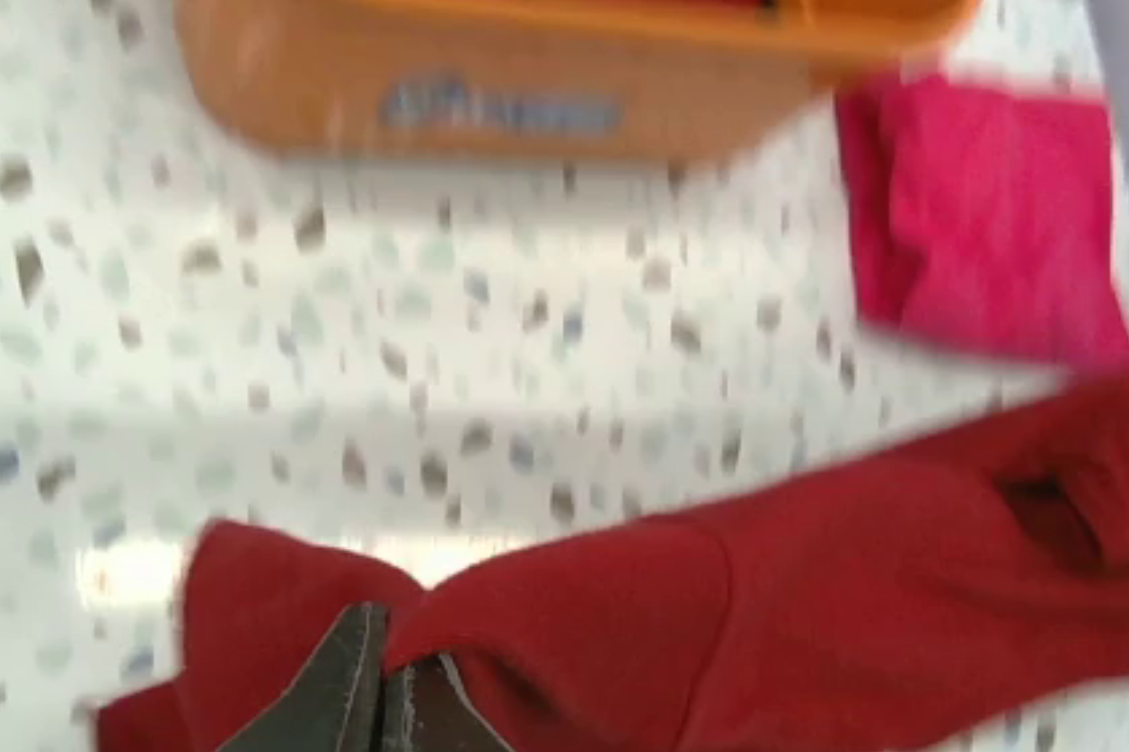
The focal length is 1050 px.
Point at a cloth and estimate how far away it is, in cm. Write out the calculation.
Location: (979, 187)
Edge pixels: (970, 87), (997, 355)
Size in the image = √((997 − 970)² + (355 − 87)²) = 269 px
Real size ≈ 17.5 cm
Distance from the camera = focal length × real size / size in the image = 1050 × 17.5 / 269 = 68.3 cm
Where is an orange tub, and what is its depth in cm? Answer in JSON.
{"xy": [319, 47], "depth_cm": 41.6}
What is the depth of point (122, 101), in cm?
50.7
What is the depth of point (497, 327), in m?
0.551
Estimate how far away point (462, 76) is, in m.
0.445
